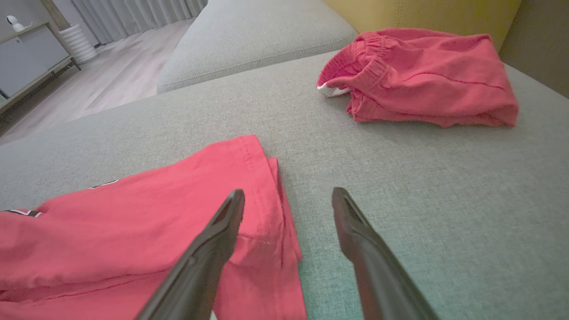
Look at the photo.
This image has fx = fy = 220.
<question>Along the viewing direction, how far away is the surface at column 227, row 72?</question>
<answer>0.529 metres.</answer>
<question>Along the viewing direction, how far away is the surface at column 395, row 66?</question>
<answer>0.195 metres.</answer>
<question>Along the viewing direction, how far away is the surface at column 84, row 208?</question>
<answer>0.184 metres.</answer>
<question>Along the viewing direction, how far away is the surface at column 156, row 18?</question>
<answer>3.014 metres.</answer>
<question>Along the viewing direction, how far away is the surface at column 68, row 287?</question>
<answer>0.154 metres.</answer>
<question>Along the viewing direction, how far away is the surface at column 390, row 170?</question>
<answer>0.181 metres.</answer>
